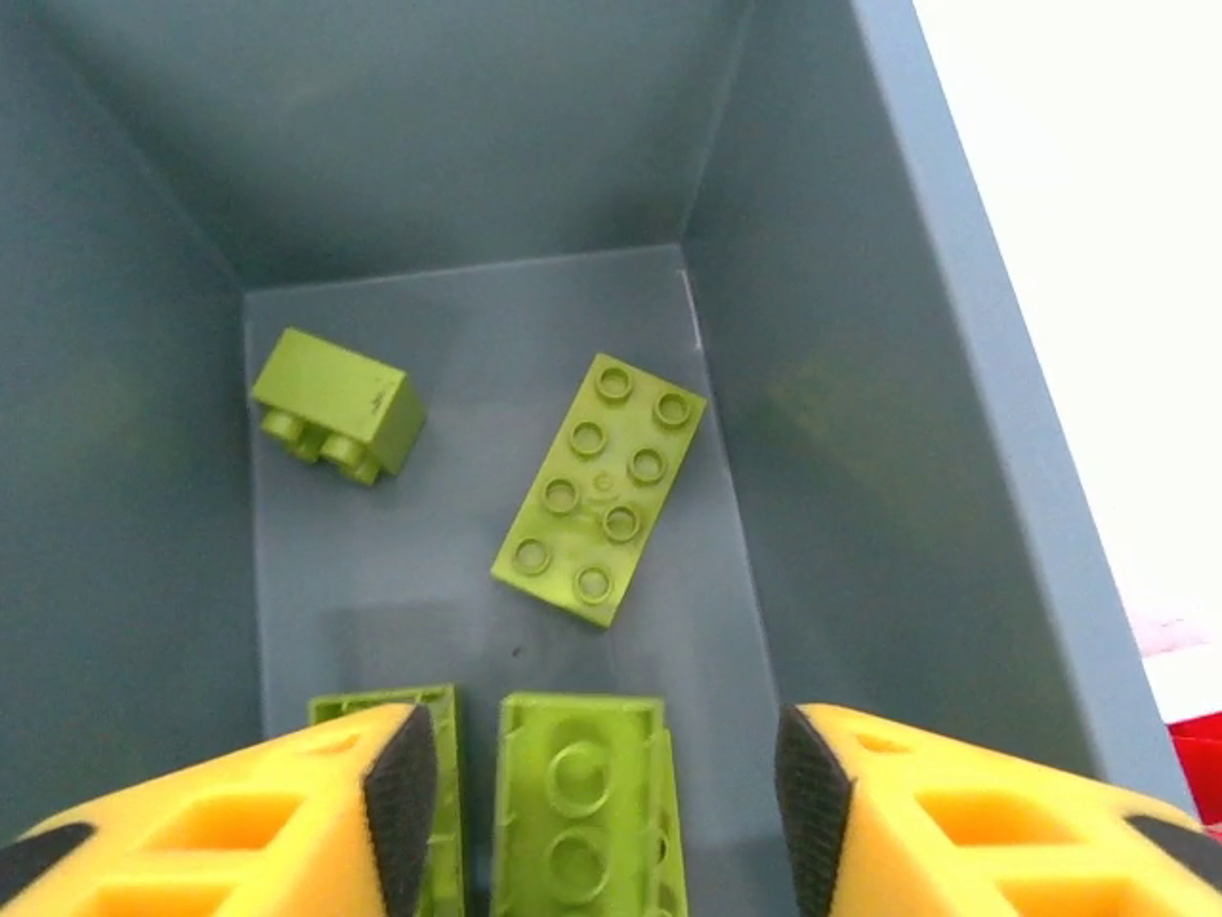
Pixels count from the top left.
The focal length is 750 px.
Operator: Is the small green brick at x=340, y=405 too wide for gripper fingers that max out at 80 millimeters? (yes/no)
Robot: No
Operator: Tell me: right or left, which way does the small green brick at x=340, y=405 have to move to be centred across the width of the photo?
Robot: Right
Operator: quick one: does the flat green plate at x=600, y=488 move right or left to get to the small green brick at x=340, y=405?
Robot: Left
